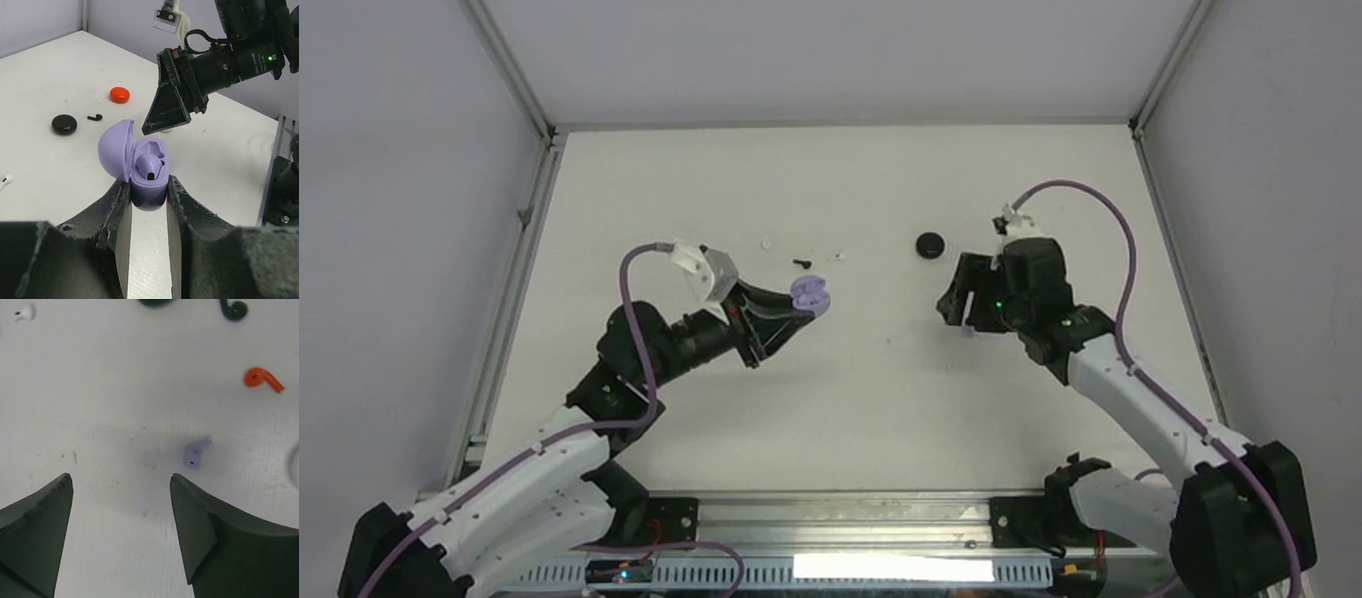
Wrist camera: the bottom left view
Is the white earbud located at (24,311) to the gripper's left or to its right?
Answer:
Left
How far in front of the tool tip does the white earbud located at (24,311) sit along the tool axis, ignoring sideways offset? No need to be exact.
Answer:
22 cm
